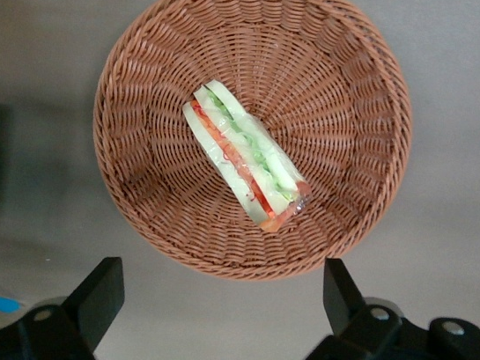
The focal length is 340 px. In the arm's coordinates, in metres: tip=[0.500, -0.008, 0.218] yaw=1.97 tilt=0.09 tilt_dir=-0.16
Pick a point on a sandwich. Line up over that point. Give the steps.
Sandwich: pixel (245, 152)
Where the gripper would land: (241, 187)
Error right in the picture: about 0.002 m
Error up in the picture: about 0.024 m
Picture right, in the arm's axes = (cos(yaw), sin(yaw)) = (cos(1.97), sin(1.97)) = (-0.389, 0.921)
Picture up, in the arm's axes = (-sin(yaw), cos(yaw)) = (-0.921, -0.389)
Move = error right * picture right + error up * picture up = 0.002 * (-0.389, 0.921) + 0.024 * (-0.921, -0.389) = (-0.023, -0.007) m
Goal = tip + move = (0.500, -0.008) + (-0.023, -0.007) = (0.477, -0.015) m
Length of the move = sqrt((-0.023)^2 + (-0.007)^2) = 0.024 m
Already lined up (within 0.02 m)? 0.024 >= 0.02, so no
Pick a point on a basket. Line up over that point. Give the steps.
Basket: pixel (347, 69)
Where the gripper would land: (241, 187)
Error right in the picture: about 0.097 m
Error up in the picture: about 0.088 m
Picture right, in the arm's axes = (cos(yaw), sin(yaw)) = (cos(1.97), sin(1.97)) = (-0.389, 0.921)
Picture up, in the arm's axes = (-sin(yaw), cos(yaw)) = (-0.921, -0.389)
Move = error right * picture right + error up * picture up = 0.097 * (-0.389, 0.921) + 0.088 * (-0.921, -0.389) = (-0.119, 0.055) m
Goal = tip + move = (0.500, -0.008) + (-0.119, 0.055) = (0.381, 0.047) m
Length of the move = sqrt((-0.119)^2 + 0.055^2) = 0.131 m
Already lined up (within 0.02 m)? 0.131 >= 0.02, so no
